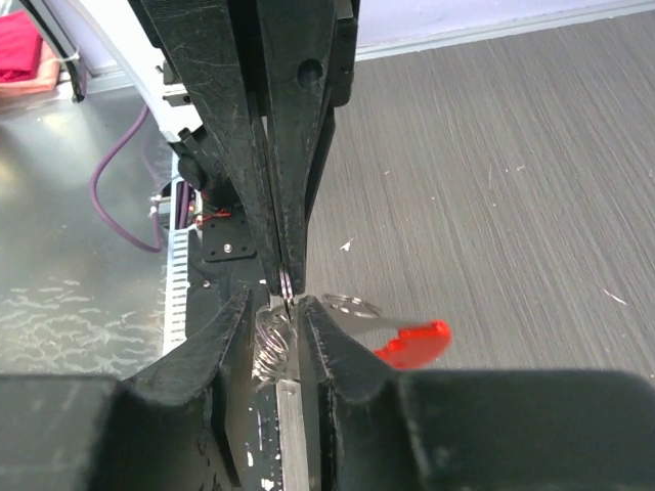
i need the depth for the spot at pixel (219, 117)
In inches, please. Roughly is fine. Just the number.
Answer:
5
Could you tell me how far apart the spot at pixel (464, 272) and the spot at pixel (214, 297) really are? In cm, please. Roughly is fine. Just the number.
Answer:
29
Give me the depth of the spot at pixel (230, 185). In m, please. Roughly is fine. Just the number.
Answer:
0.54
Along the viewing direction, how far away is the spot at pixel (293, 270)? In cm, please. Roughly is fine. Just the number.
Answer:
16
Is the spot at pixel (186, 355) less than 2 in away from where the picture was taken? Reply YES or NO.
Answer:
NO.
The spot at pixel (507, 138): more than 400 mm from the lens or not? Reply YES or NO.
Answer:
YES.
